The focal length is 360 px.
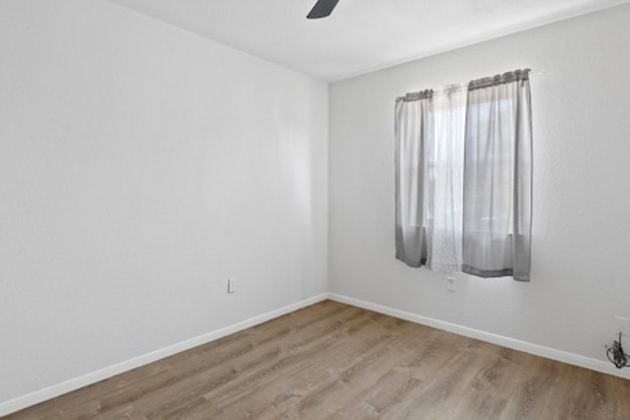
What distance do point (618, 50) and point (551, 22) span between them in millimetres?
488

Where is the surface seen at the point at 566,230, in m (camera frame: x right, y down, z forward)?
(1.85, 0.14, 2.86)

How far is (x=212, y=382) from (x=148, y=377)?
454 millimetres

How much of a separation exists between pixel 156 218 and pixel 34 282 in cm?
84

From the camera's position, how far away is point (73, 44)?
211 centimetres

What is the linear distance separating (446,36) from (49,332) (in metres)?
3.60

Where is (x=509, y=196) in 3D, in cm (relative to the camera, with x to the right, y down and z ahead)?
(152, -12, 298)

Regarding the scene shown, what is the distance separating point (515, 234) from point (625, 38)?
1.51 m

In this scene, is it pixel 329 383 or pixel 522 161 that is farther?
pixel 522 161

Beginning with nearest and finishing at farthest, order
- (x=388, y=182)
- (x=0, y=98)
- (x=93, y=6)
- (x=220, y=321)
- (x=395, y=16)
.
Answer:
(x=0, y=98) → (x=93, y=6) → (x=395, y=16) → (x=220, y=321) → (x=388, y=182)

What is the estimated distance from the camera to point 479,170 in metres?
3.10

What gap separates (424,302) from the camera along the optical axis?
358 centimetres

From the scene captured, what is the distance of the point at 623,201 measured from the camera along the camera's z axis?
8.72ft

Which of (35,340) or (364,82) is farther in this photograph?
(364,82)

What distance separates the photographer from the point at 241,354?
9.25ft

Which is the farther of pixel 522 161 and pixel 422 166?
pixel 422 166

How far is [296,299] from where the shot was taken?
12.7 ft

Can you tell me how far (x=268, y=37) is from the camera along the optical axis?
9.51 ft

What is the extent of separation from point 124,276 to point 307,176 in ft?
7.03

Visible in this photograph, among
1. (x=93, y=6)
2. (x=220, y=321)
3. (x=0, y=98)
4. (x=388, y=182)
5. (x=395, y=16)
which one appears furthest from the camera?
(x=388, y=182)

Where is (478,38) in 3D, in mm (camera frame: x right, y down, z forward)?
(1366, -1454, 3098)

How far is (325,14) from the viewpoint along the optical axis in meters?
2.00

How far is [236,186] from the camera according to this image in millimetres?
3189
